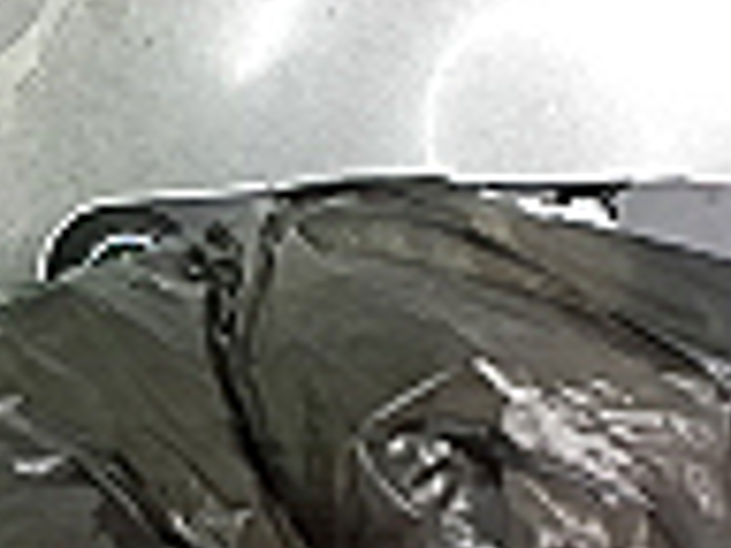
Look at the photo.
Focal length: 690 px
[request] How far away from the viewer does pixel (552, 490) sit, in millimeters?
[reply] About 121 millimeters.
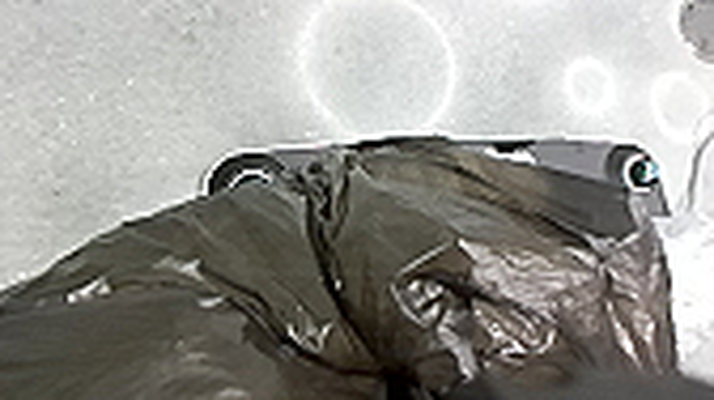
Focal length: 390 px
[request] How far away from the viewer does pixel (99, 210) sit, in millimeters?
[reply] About 659 millimeters.
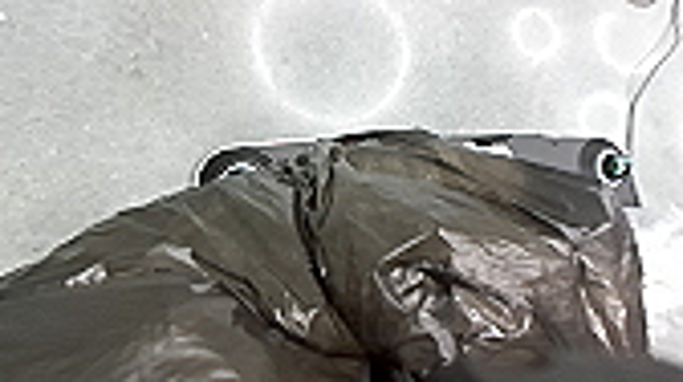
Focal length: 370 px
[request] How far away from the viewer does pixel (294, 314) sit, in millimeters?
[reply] About 116 millimeters.
